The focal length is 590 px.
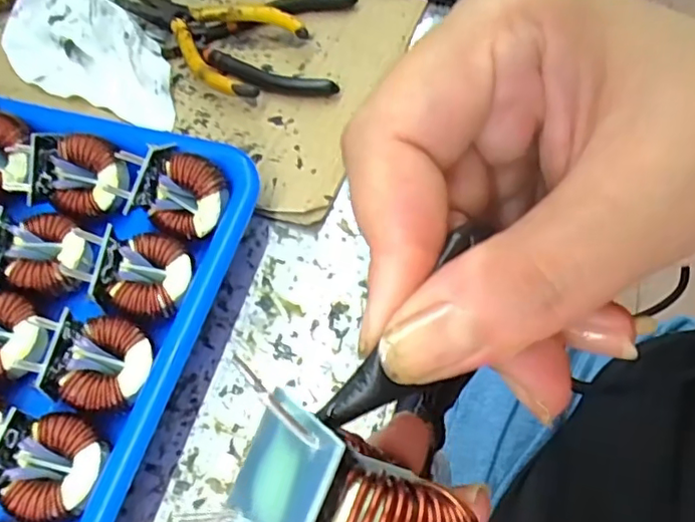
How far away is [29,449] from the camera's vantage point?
23.0cm

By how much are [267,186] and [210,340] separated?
0.292 feet

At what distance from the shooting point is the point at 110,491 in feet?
0.789

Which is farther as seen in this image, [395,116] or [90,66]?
[90,66]

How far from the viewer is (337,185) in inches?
12.30

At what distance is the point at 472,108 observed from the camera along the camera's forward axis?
0.361 feet

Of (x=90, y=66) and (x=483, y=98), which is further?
(x=90, y=66)

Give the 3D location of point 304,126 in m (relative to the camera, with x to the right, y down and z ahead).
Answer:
(-0.024, -0.076, 0.331)

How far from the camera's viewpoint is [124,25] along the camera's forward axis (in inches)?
13.38

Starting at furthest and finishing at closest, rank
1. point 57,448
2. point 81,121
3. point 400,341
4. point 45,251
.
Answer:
point 81,121
point 45,251
point 57,448
point 400,341

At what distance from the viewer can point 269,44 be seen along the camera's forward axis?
0.363 meters

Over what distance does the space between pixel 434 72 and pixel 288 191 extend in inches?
8.15

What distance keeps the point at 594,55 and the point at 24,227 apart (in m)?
0.263

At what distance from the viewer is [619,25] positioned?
115 millimetres

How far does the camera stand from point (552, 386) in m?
0.112

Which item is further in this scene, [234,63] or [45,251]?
[234,63]

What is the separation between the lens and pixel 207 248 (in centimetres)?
28.4

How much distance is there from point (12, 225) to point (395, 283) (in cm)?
23.9

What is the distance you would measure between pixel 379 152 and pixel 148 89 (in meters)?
0.274

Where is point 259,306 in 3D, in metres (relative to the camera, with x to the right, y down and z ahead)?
(-0.042, 0.022, 0.283)

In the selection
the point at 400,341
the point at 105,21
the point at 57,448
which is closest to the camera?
the point at 400,341

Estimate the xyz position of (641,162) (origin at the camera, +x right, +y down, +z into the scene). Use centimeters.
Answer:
(5.4, -1.8, 10.7)

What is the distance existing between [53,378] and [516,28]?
0.724 ft
